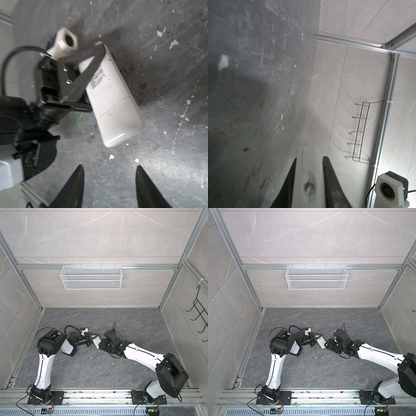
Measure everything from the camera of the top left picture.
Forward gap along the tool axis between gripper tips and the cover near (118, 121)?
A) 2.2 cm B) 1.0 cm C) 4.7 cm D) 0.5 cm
C
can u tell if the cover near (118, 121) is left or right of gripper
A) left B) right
B
